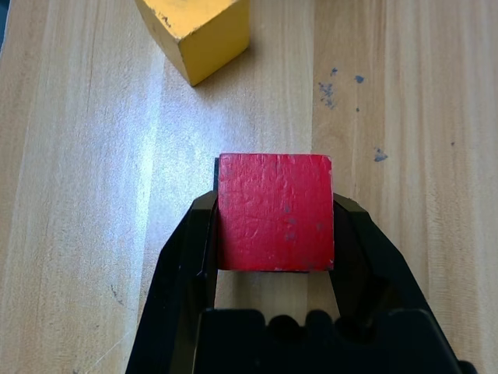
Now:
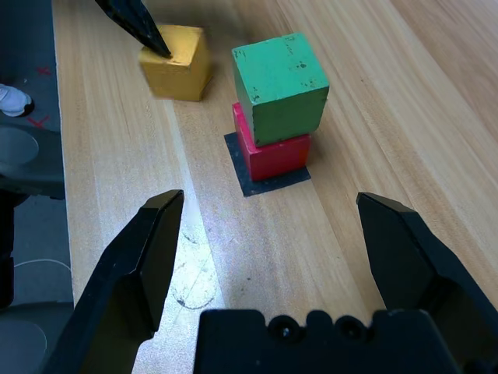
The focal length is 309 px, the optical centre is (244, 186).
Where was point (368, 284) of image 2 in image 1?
out of view
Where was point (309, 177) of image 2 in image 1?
hidden
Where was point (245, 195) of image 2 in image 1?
hidden
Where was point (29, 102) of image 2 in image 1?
out of view
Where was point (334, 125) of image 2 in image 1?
[378, 196]
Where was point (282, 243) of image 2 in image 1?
hidden
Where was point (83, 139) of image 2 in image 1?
[24, 90]
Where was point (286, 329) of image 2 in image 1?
on the gripper
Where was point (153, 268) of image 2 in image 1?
on the gripper
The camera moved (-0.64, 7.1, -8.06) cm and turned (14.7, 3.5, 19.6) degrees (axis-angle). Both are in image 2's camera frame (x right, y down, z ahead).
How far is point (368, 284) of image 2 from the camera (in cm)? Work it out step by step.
In image 1: out of view, so can't triangulate
Estimated depth ≈ 18.6 cm
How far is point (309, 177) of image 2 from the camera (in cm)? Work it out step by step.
In image 1: hidden, so can't triangulate
Estimated depth ≈ 22.0 cm
